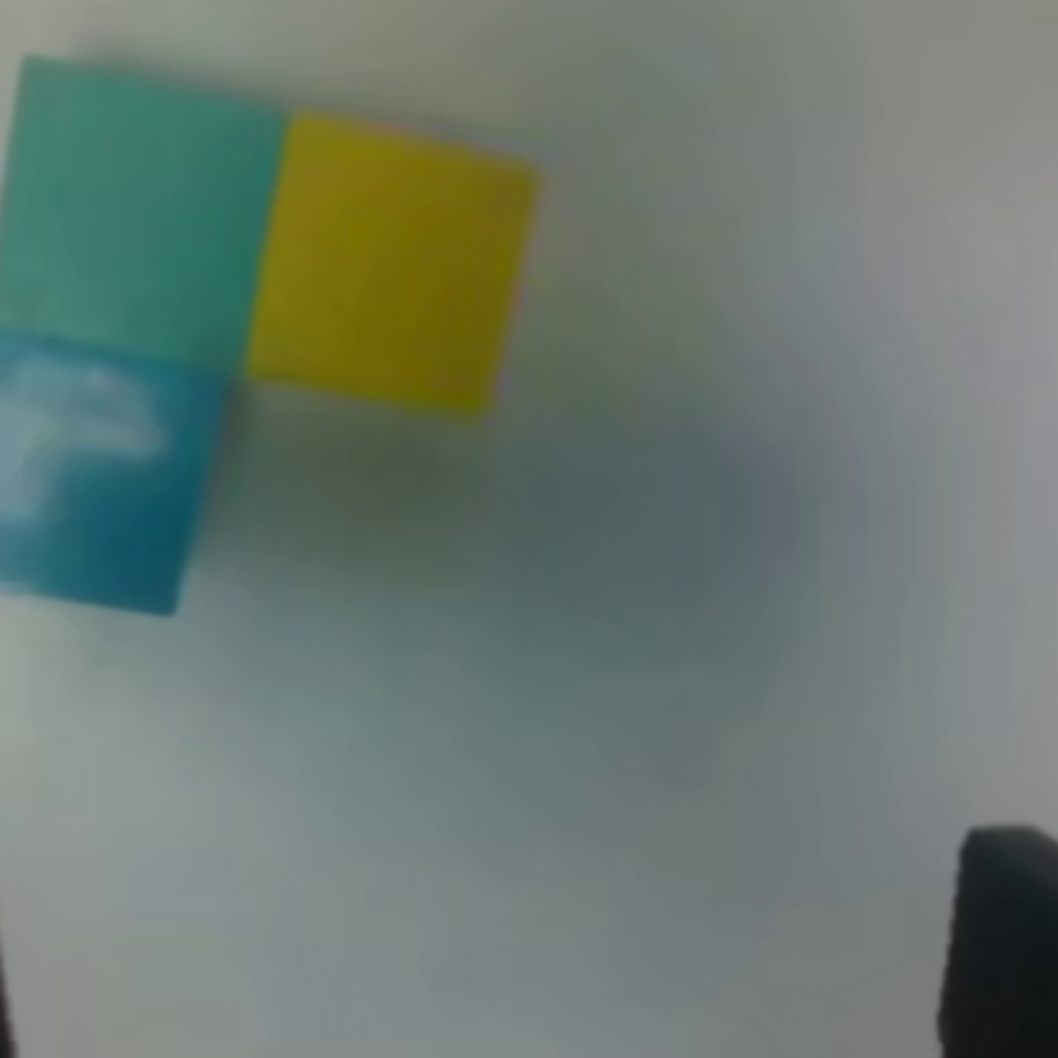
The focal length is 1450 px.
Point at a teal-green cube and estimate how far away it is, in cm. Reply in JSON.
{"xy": [137, 197], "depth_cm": 23.4}
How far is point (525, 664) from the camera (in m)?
0.29
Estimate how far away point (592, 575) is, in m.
0.29
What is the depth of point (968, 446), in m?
0.30
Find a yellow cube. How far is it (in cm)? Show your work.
Position in the image: (393, 262)
Opposite edges: (367, 398), (417, 137)
Size in pixels = sqrt((417 - 367)**2 + (398 - 137)**2) = 266 px
Real size ~ 4.3 cm
Depth = focal length * real size / size in pixels = 1450 * 4.3 / 266 = 23.4 cm
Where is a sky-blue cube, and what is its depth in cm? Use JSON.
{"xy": [73, 467], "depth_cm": 23.5}
